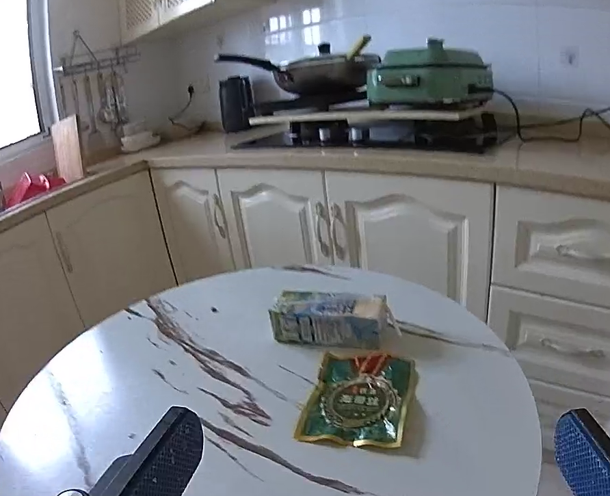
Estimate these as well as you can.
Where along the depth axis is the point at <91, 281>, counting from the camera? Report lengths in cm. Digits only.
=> 140.8
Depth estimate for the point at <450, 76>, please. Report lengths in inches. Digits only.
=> 33.5
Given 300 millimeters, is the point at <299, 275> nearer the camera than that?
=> no
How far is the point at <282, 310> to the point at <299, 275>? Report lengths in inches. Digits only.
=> 6.8
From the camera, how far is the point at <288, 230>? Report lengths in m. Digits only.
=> 1.169
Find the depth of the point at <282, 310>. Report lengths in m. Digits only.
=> 0.451
